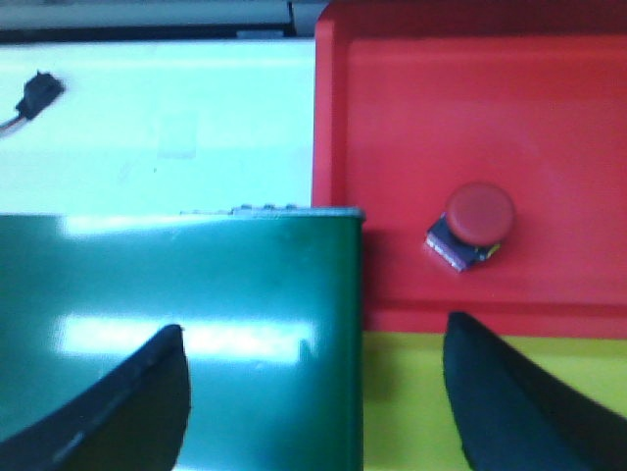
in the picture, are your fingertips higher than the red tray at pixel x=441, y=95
No.
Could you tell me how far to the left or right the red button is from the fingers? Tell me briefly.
About 3.6 inches to the right.
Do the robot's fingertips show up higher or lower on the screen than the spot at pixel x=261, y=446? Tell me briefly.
In the picture, the robot's fingertips appear higher than the spot at pixel x=261, y=446.
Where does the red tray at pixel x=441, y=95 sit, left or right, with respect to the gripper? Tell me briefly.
Should be right.
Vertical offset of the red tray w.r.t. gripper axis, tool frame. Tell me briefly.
About 1.3 inches up.
